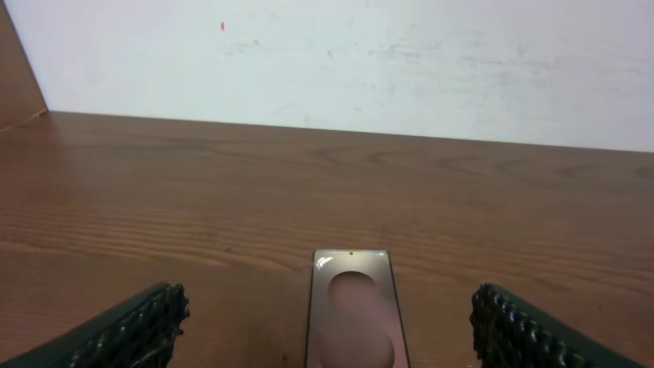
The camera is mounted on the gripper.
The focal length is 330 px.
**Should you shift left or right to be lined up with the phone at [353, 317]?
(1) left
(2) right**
2

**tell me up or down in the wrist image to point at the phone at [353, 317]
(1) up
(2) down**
2

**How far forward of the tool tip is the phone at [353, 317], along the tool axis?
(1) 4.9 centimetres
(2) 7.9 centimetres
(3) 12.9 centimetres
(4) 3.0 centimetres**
3

